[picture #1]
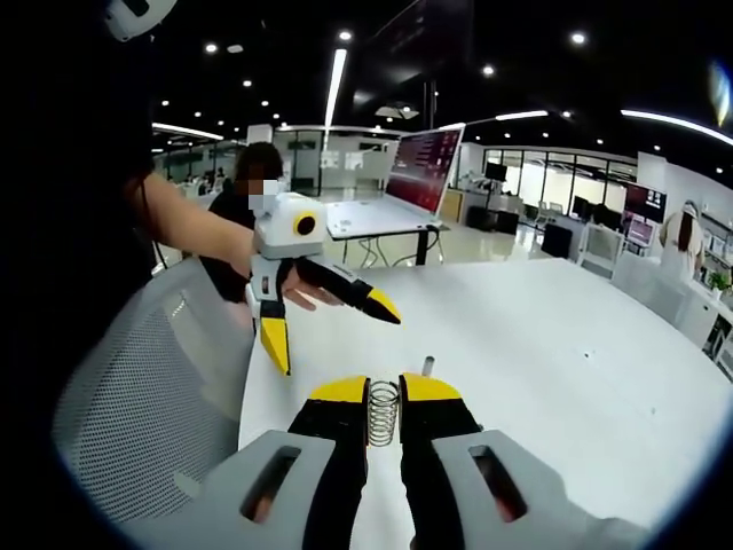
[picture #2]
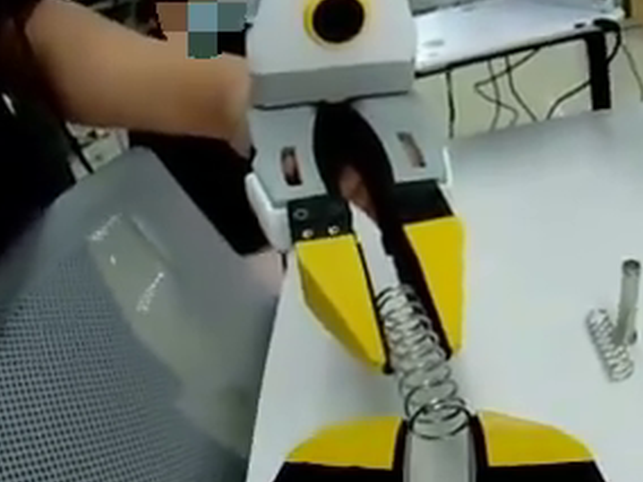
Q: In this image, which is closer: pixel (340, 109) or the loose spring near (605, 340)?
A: Pixel (340, 109)
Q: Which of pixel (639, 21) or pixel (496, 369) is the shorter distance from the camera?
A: Pixel (496, 369)
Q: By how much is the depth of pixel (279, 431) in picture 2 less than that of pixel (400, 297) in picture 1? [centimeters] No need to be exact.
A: 26cm
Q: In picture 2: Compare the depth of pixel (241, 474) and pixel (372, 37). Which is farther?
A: Pixel (241, 474)
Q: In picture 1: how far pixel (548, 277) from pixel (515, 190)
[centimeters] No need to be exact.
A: 548cm
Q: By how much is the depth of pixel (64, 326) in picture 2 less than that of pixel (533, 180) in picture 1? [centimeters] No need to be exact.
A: 435cm
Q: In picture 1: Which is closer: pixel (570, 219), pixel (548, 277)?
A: Pixel (548, 277)
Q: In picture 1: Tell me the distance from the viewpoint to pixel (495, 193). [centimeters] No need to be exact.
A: 470cm
